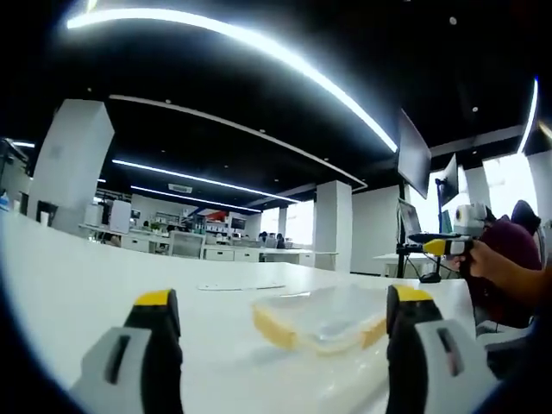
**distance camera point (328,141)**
About 3.266 m

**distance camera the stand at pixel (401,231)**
About 0.799 m

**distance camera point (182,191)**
About 5.530 m

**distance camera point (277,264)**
About 1.199 m

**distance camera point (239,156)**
About 3.914 m

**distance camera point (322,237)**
About 4.659 m

